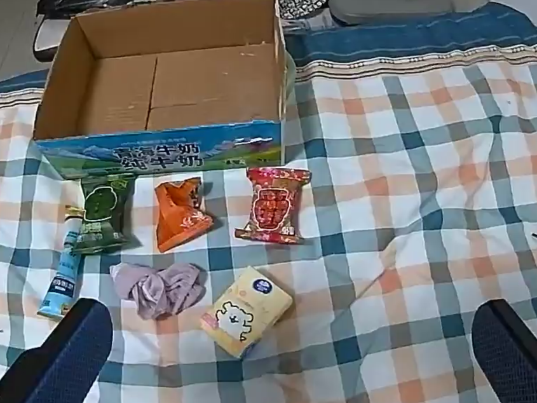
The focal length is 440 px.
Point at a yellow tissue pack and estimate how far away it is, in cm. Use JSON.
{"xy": [247, 310], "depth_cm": 48.6}
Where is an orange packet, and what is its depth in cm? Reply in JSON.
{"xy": [181, 223], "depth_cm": 52.7}
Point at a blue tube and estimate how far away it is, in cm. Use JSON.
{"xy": [62, 281], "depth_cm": 47.9}
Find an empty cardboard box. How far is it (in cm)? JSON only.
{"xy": [162, 81], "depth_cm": 65.4}
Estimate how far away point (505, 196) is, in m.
0.544
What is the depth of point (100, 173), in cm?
56.1
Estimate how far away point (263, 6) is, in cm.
63.5
